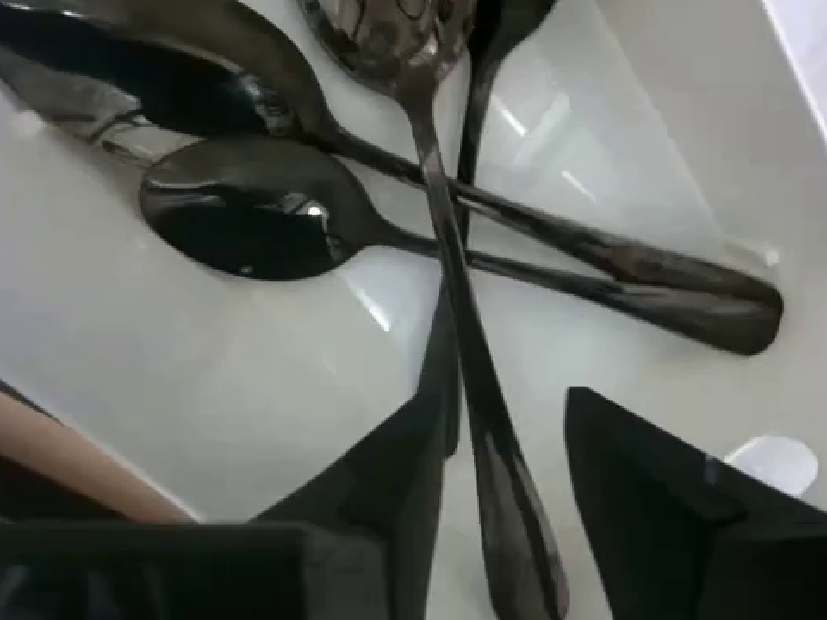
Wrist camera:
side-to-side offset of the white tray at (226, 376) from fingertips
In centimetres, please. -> left 7.1 centimetres
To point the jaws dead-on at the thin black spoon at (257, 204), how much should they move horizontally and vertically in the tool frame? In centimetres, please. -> left 6.2 centimetres, up 3.1 centimetres
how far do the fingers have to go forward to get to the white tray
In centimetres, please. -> 3.8 centimetres
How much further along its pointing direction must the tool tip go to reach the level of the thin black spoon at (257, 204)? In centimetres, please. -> 5.2 centimetres
